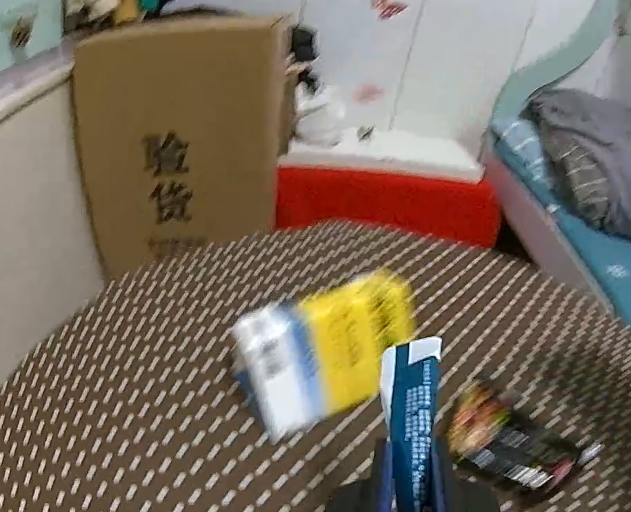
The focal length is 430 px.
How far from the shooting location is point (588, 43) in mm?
1275

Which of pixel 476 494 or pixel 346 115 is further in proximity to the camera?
pixel 346 115

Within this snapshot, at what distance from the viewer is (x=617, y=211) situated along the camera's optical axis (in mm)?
976

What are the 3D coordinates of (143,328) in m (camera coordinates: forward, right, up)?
(0.264, -0.116, -0.042)

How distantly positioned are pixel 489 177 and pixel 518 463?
1.526 m

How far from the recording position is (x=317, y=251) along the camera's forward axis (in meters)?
0.339

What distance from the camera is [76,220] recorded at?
904 mm

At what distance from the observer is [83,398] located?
0.219 m

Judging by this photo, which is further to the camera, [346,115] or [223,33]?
[346,115]

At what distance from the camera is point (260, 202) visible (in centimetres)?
98.4

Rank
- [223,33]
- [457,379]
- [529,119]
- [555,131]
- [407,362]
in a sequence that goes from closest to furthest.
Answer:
[407,362] < [457,379] < [223,33] < [555,131] < [529,119]

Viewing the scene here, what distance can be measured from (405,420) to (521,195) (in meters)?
1.362

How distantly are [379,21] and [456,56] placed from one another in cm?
31.4

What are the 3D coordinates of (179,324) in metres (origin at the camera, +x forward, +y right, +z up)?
(0.268, -0.090, -0.041)

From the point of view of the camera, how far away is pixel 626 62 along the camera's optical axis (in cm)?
129.9

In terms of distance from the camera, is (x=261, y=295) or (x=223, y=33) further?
(x=223, y=33)

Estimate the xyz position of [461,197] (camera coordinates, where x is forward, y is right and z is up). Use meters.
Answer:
(1.348, 0.474, 0.206)

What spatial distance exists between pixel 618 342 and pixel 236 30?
78.3 cm

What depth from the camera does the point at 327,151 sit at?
1331 millimetres

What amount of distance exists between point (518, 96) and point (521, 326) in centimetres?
147.7

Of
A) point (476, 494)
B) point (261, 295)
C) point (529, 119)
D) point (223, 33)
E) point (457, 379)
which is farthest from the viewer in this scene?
point (529, 119)

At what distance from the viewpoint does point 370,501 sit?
78 millimetres

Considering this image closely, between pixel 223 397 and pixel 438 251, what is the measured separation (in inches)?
8.59
